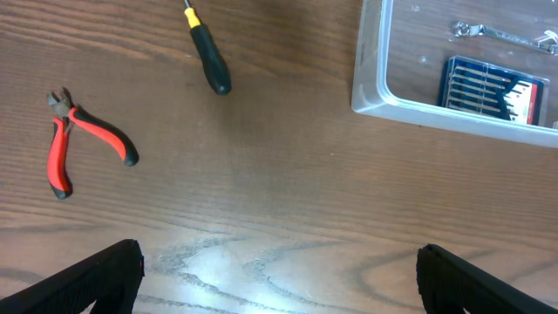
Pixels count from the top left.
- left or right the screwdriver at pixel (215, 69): Left
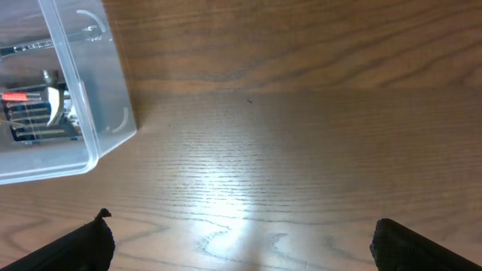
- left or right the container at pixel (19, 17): Left
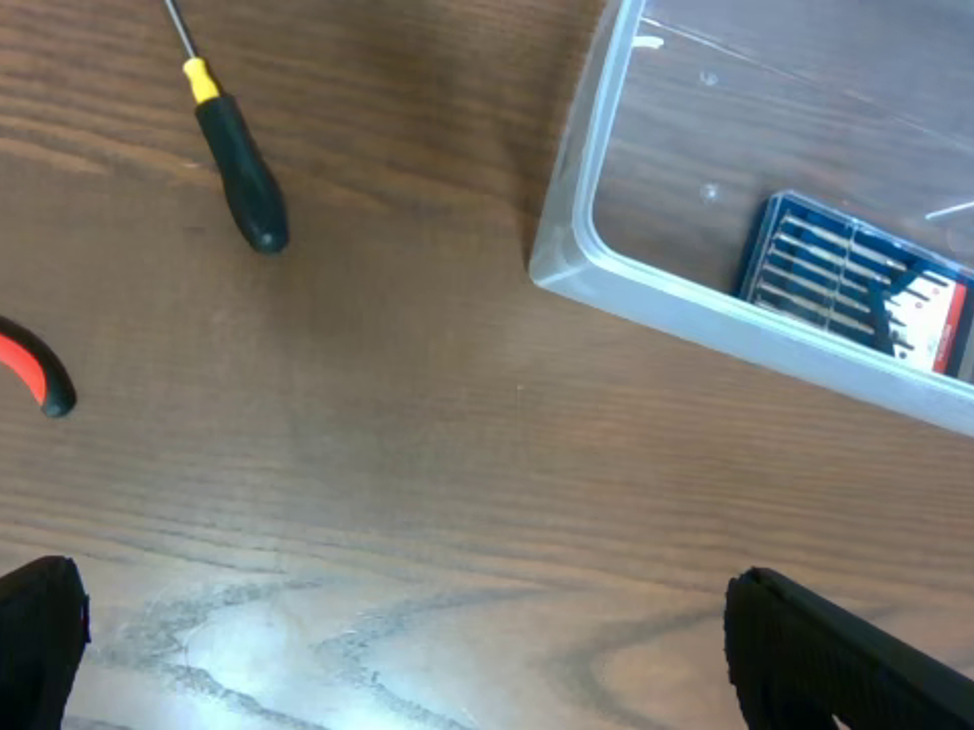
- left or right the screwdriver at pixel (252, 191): Left
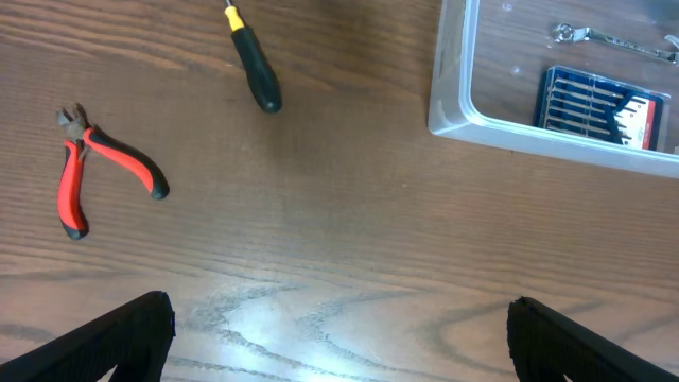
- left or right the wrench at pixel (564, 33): Right
